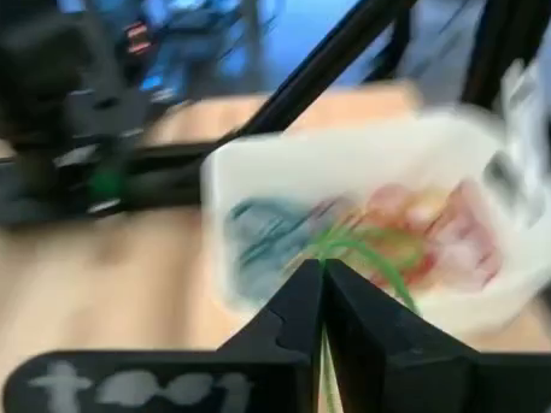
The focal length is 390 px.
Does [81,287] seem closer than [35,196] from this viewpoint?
Yes

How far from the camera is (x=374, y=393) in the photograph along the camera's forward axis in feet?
0.214

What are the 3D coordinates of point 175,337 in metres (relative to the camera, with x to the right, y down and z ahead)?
(-0.064, 0.084, 0.252)

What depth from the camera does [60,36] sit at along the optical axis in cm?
26.5

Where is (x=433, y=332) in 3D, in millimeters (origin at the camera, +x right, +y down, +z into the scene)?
(27, 21, 64)

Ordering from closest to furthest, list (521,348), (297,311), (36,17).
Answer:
(297,311) → (521,348) → (36,17)

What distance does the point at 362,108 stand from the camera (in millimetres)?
448

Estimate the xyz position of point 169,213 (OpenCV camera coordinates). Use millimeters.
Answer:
(-91, 6, 339)

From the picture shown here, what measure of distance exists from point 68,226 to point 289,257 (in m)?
0.193

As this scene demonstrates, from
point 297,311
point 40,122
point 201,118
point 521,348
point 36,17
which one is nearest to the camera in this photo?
point 297,311

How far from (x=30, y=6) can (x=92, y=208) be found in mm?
149

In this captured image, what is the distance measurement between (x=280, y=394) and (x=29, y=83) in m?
0.290

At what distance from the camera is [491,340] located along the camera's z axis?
0.769ft

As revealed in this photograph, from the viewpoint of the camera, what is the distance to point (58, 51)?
0.265 m

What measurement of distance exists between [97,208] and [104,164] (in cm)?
3.9

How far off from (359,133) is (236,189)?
9.9 centimetres

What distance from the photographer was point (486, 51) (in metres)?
0.276

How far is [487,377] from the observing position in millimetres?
35

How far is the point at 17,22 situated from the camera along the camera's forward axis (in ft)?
0.803

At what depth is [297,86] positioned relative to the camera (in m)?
0.318

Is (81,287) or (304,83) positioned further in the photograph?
(304,83)

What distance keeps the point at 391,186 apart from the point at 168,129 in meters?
0.258

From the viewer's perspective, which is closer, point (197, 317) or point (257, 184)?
point (197, 317)
